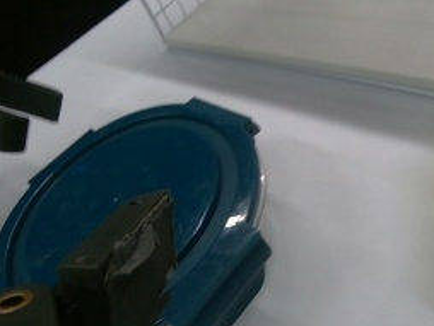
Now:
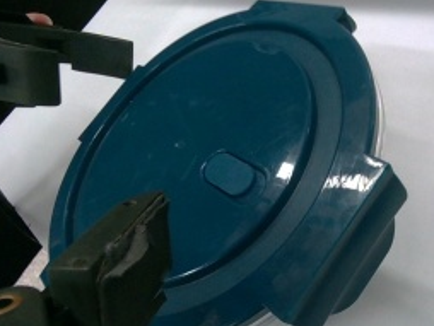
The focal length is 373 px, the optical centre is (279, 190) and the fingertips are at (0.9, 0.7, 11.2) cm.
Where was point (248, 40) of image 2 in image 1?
[178, 126]
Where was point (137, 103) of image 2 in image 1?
[85, 160]
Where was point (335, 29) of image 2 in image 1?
[242, 132]
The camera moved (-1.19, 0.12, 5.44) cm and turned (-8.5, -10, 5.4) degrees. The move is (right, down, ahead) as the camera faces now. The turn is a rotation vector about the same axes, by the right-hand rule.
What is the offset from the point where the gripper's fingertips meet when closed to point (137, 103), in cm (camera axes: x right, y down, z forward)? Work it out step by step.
Same point in image 1: (85, 160)
Lens distortion: small, but there's too little parallax to triangulate reliably
Estimated depth ~ 17.5 cm
Right of the camera = (x - centre x) * depth / focal length = (137 - 279) * 17.5 / 373 = -6.7 cm
Down from the camera = (y - centre y) * depth / focal length = (103 - 190) * 17.5 / 373 = -4.1 cm
From the fingertips = (right, down, depth) - fingertips = (-6.7, -4.1, 17.5) - (0.9, 0.7, 11.2) = (-7.6, -4.8, 6.3) cm
Between the fingers? no
